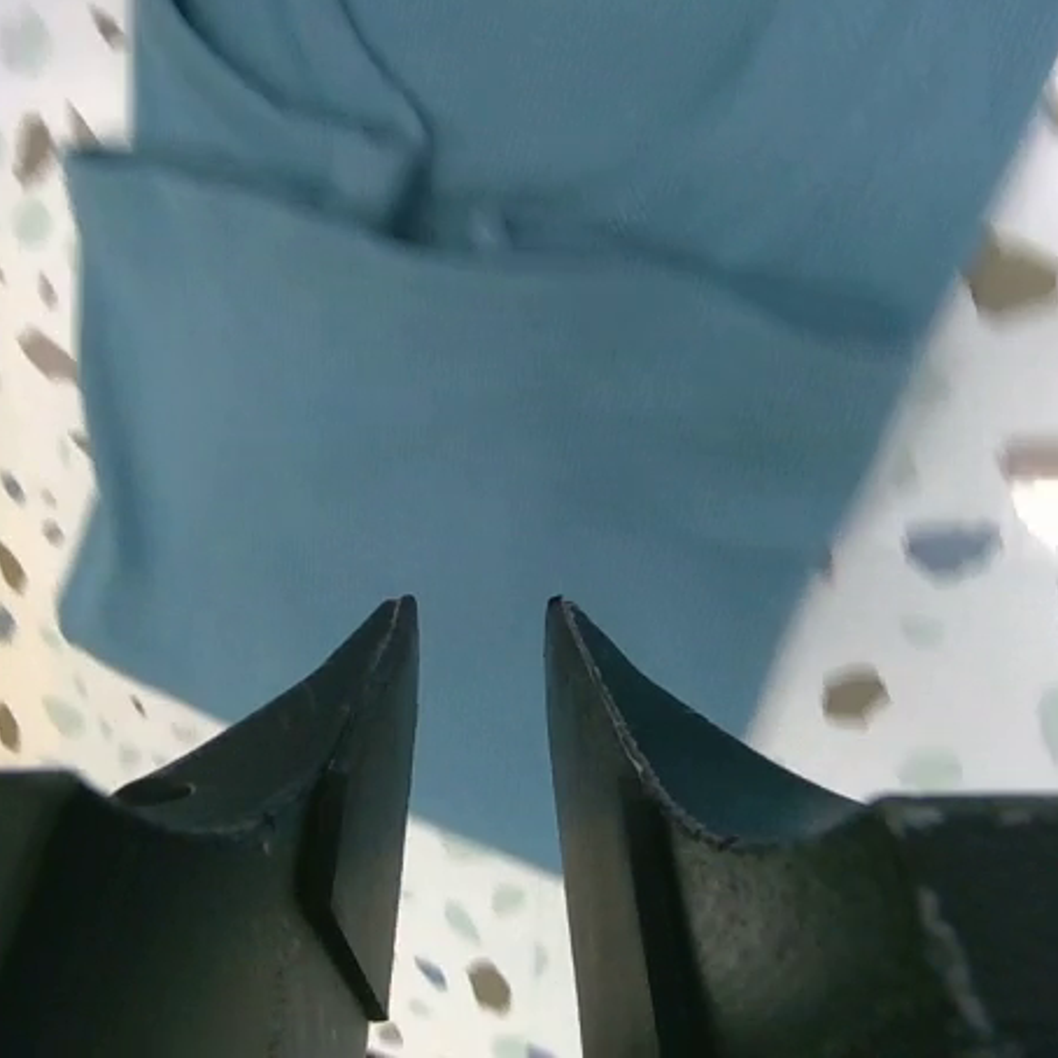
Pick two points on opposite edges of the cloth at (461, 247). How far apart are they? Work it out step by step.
Physical span ≈ 20.3 cm
Endpoints: (133, 103), (882, 432)
Apparent span = √((882 − 133)² + (432 − 103)²) = 818 px
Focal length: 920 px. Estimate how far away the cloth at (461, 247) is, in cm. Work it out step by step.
Depth = focal length × physical span / apparent span = 920 × 20.3 / 818 = 22.8 cm
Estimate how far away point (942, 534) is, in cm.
19.6
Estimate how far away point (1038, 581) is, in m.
0.191
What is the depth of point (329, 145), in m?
0.217
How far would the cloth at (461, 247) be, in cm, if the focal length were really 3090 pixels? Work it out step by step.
Depth = focal length × physical span / apparent span = 3090 × 20.3 / 818 = 76.7 cm
